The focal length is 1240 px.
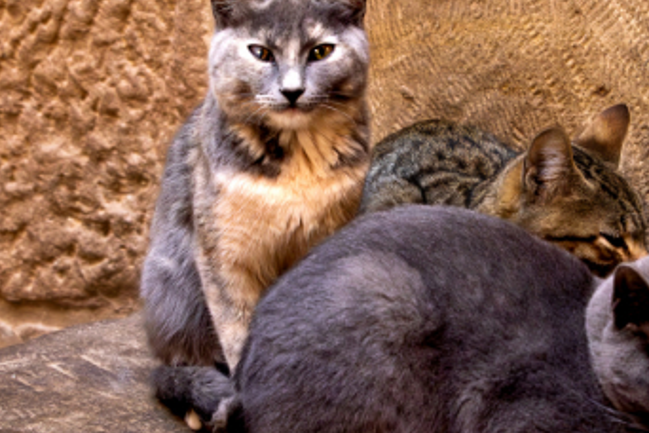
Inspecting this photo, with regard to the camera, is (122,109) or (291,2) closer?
(291,2)

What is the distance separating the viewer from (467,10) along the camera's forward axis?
1872 millimetres

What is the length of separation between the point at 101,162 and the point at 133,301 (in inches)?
11.0

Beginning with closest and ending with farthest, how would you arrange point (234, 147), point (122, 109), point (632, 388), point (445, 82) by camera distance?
point (632, 388)
point (234, 147)
point (445, 82)
point (122, 109)

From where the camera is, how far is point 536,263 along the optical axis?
146cm

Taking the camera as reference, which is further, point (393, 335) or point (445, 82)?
point (445, 82)

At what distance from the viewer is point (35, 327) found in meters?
2.62

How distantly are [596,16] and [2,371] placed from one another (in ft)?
3.31

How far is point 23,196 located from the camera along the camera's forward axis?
2.56 meters

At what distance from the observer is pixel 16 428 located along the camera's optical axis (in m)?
1.63

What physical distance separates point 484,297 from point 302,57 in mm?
424

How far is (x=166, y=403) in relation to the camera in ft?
5.69

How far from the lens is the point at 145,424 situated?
1.68m

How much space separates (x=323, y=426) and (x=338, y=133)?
0.43 metres

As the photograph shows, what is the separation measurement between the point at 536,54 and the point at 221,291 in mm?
582

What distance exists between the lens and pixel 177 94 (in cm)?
230

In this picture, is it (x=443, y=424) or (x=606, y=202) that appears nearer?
(x=443, y=424)

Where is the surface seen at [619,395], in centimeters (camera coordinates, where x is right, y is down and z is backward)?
(33, 20, -134)

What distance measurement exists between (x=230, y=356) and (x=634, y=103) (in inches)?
25.8

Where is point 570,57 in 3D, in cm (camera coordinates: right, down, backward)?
(35, -23, -176)

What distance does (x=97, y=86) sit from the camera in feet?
7.93

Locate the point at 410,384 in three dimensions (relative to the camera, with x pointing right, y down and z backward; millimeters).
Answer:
(97, 187, -1375)

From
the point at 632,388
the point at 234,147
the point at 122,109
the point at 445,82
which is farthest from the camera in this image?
the point at 122,109
